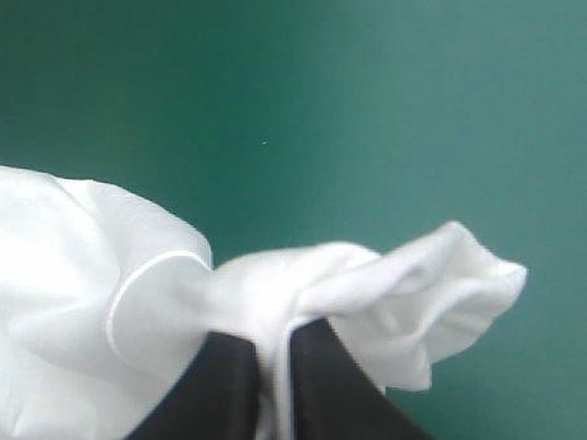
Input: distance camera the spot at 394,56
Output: It's about 41.4 centimeters away.
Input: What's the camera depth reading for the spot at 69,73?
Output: Roughly 46.7 centimeters.
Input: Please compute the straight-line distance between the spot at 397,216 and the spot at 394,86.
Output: It comes to 8.9 centimeters.
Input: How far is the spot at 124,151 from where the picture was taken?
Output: The spot at 124,151 sits about 43.5 centimeters away.
